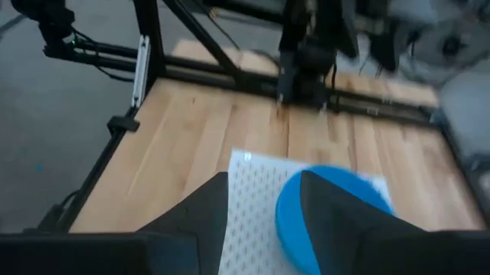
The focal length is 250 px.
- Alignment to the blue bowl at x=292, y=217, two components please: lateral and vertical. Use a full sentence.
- The gripper is lined up with the blue bowl at x=292, y=217 once it moves 3.7 cm right and 9.6 cm down.
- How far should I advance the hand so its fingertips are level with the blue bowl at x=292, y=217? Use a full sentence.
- The remaining forward travel before the fingers are even with the blue bowl at x=292, y=217 is 9.8 cm.
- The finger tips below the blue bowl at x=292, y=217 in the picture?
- No.
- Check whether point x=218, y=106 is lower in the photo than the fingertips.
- No.
